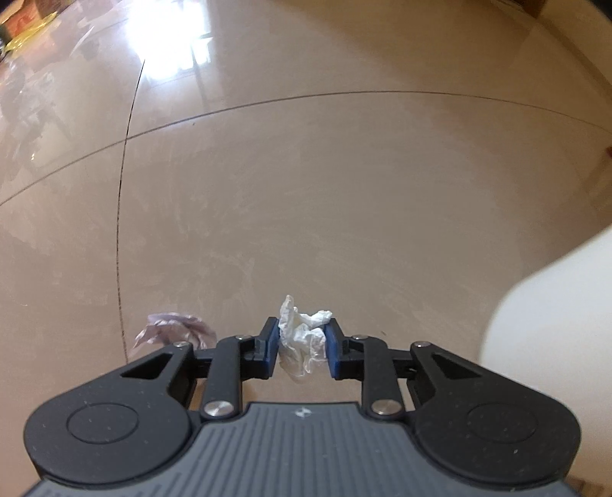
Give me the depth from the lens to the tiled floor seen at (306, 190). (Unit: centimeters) 31.1 cm.
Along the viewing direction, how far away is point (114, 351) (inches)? 9.5 in.
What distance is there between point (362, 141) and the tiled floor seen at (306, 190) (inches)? 4.3 in.
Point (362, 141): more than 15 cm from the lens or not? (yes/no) Yes.
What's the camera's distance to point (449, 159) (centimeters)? 34.3 cm.
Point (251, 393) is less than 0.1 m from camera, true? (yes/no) No.
